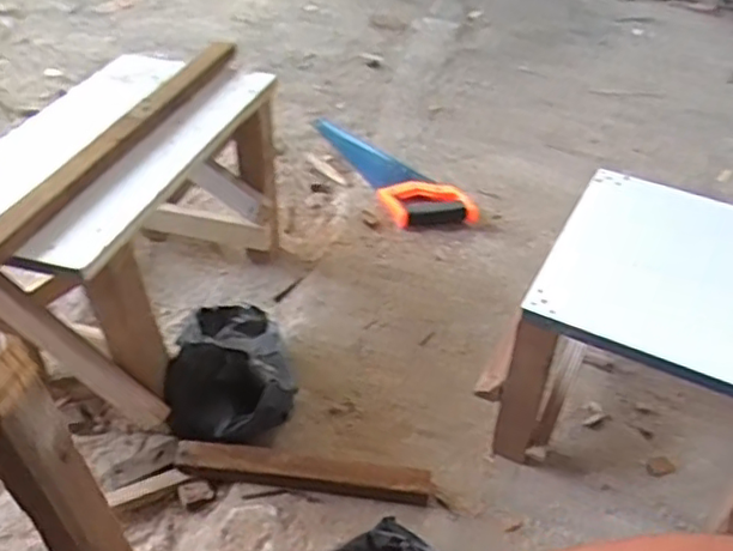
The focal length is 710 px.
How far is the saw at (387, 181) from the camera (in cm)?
122.9
